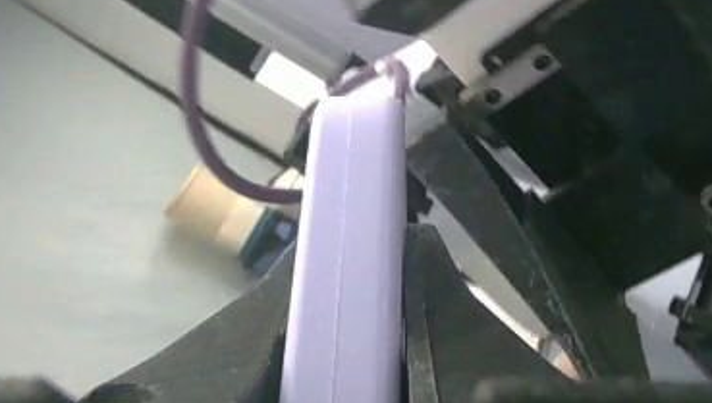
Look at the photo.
Input: the depth at the spot at column 539, row 159?
A) 11 inches
B) 95 inches
C) 22 inches
D) 46 inches
Output: A) 11 inches
Input: From this vantage point, how far off is the spot at column 313, row 201? Roughly is fine.
Output: 4 inches
Input: Please report the distance between the lens and the spot at column 454, row 365.
A) 2 inches
B) 3 inches
Output: B) 3 inches
Input: What's the distance from my viewpoint to the spot at column 344, row 209? Roughly is fine.
Output: 4 inches
Input: What's the spatial distance between the spot at column 83, row 270 and the spot at column 373, row 108?
A) 230 inches
B) 125 inches
Output: B) 125 inches
Input: Along the viewing direction, how far away is the spot at column 373, row 108?
A) 4 inches
B) 3 inches
Output: A) 4 inches
Input: Depth estimate for the spot at column 83, row 270, please.
A) 201 inches
B) 329 inches
C) 122 inches
Output: C) 122 inches
